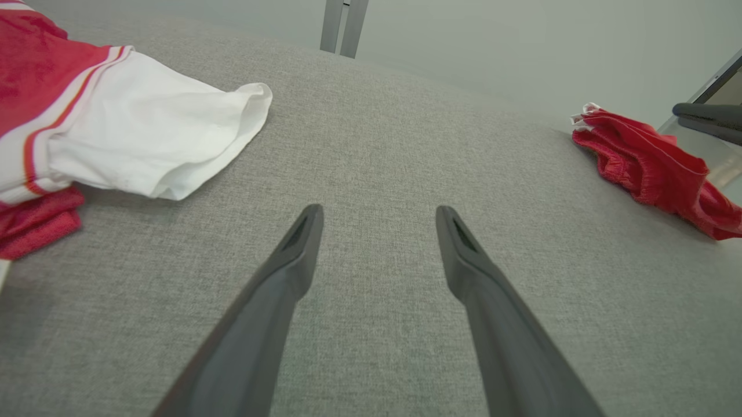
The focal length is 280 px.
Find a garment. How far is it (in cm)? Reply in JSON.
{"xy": [648, 165], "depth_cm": 27.9}
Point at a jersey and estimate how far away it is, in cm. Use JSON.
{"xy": [133, 127], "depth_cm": 16.7}
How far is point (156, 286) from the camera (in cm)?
12.1
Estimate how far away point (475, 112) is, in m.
0.33
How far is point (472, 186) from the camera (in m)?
0.22
